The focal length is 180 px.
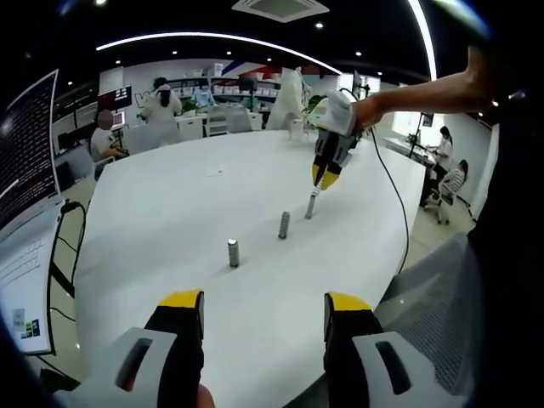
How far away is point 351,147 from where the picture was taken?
30.4 centimetres

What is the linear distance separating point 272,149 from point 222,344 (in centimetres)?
86.7

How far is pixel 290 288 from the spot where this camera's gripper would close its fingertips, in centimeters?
16.1

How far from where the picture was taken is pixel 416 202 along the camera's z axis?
55.2 cm

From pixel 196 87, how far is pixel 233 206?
5.780m

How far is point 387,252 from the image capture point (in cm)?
33.1

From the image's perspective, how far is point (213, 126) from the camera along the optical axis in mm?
2711

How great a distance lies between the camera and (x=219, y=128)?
2.721 meters

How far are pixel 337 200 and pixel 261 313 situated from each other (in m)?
0.390

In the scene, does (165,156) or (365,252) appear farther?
(165,156)

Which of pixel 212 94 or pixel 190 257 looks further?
pixel 212 94

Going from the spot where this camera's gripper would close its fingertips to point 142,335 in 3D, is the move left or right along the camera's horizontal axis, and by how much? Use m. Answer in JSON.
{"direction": "left", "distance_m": 0.056}

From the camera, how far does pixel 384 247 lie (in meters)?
0.343

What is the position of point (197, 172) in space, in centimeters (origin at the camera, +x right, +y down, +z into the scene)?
(-25.1, -14.4, 60.2)

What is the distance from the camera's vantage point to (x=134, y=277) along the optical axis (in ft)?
0.777

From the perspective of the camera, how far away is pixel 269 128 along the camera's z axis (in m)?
1.680

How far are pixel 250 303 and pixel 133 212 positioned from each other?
0.390m

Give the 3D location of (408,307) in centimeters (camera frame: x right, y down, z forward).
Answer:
(25.0, 16.9, 21.1)

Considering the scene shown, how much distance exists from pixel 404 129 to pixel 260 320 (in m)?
5.879

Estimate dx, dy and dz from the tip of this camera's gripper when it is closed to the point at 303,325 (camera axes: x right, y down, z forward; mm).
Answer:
(47, 99, 94)

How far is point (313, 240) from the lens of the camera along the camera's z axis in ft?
1.164

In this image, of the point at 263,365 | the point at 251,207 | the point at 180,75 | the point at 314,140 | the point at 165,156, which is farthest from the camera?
the point at 180,75

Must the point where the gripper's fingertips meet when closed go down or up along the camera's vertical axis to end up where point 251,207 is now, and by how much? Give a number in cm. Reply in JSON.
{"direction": "up", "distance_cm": 6.9}

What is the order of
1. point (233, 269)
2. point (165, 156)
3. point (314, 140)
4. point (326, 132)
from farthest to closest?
point (314, 140) > point (165, 156) > point (326, 132) > point (233, 269)

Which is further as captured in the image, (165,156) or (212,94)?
(212,94)

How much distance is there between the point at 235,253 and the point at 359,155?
3.559ft

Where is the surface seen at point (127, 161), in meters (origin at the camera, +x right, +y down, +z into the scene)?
(-0.750, -0.268, 0.717)
